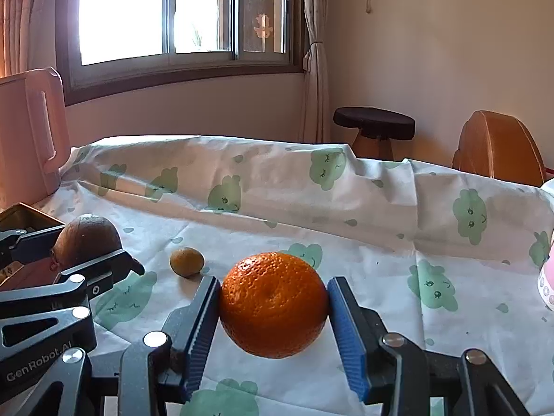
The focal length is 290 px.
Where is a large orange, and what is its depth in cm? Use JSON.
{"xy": [273, 303], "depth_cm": 10.3}
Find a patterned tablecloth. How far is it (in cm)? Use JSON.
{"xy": [362, 214], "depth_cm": 29.2}
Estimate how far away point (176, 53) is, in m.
1.311
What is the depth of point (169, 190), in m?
0.361
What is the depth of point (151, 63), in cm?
121.9
